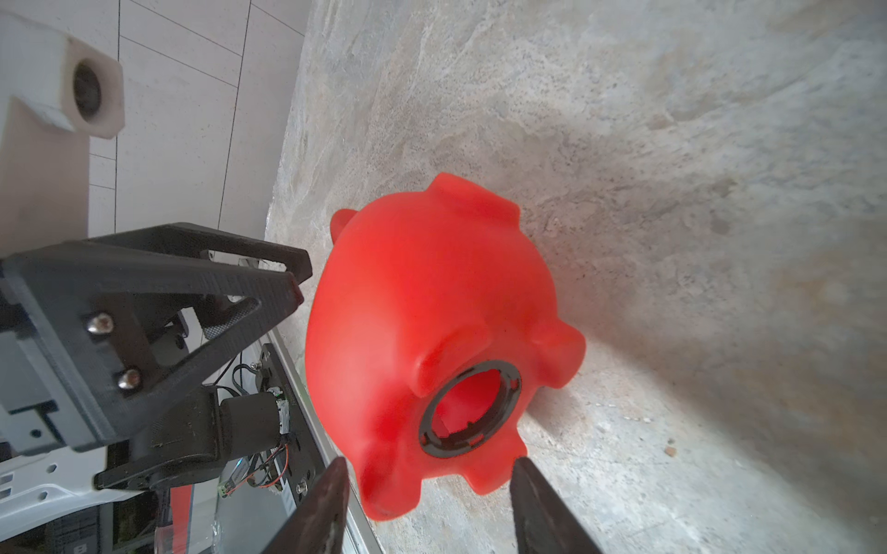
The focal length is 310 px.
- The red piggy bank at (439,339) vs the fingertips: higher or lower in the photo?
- higher
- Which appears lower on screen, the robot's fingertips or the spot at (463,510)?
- the spot at (463,510)
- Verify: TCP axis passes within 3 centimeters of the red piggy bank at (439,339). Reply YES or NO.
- NO
